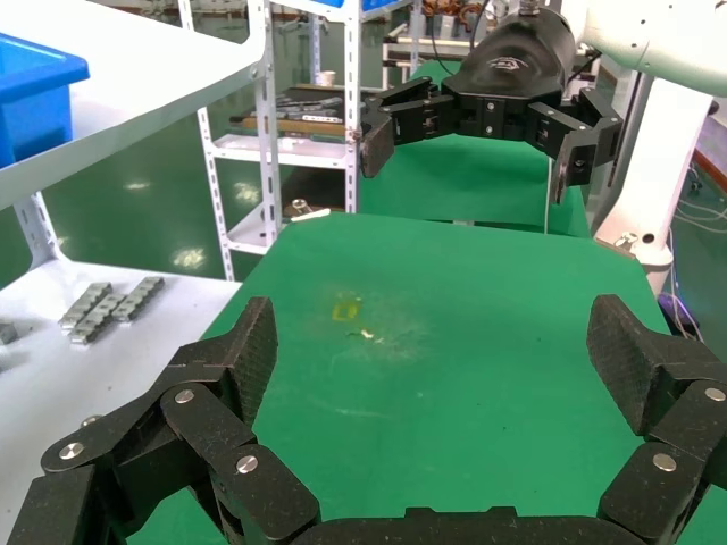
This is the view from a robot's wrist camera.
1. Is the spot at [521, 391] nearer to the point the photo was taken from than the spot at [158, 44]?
yep
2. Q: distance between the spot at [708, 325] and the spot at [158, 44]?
That's roughly 218.0 cm.
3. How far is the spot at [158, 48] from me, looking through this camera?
Roughly 60.9 cm from the viewpoint.
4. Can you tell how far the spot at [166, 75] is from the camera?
Roughly 57.4 cm.
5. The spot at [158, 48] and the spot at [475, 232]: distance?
About 51.8 cm.
